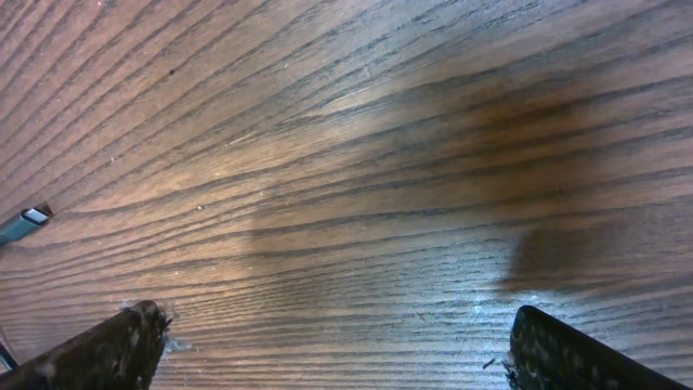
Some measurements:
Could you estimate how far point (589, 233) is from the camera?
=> 9.5 centimeters.
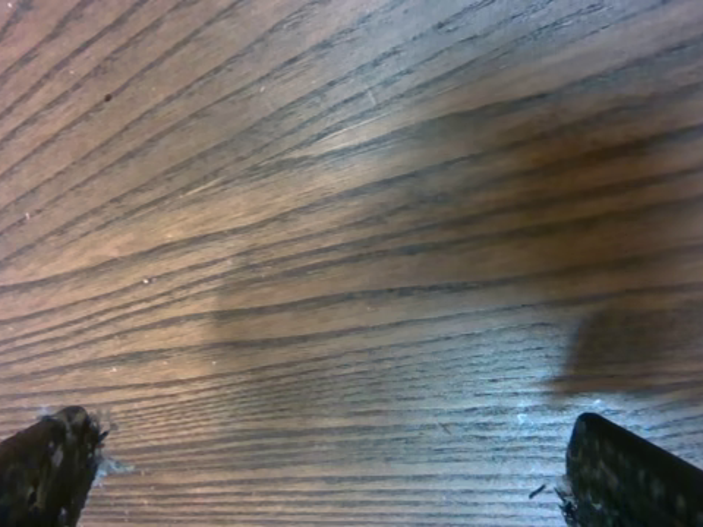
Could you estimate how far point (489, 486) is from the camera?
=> 12.3 centimeters.
